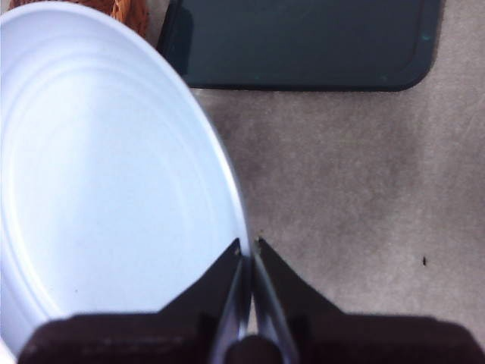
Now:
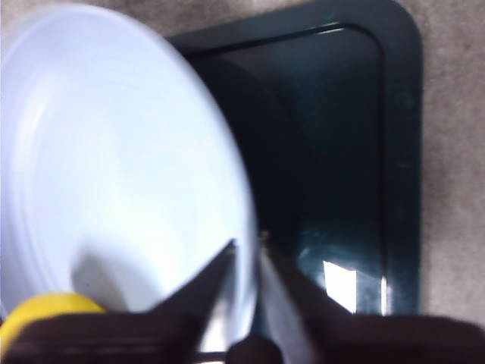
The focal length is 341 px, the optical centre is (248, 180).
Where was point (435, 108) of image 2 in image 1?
out of view
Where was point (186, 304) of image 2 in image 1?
on the gripper
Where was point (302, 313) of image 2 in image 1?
on the gripper
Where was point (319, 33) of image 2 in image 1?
out of view
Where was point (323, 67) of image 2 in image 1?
out of view
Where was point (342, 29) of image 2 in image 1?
out of view
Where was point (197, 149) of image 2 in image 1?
out of view
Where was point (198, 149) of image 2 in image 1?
out of view
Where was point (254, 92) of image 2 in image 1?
out of view
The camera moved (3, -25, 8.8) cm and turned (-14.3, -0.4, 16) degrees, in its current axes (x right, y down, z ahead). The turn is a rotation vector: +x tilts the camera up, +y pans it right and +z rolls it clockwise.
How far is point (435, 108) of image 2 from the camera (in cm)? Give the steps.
Match in image 1: out of view, so can't triangulate
Depth by eye ~ 12.5 cm
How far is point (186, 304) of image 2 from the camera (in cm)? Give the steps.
Match in image 1: it moves with the camera, so can't triangulate
Depth by eye ~ 8.2 cm
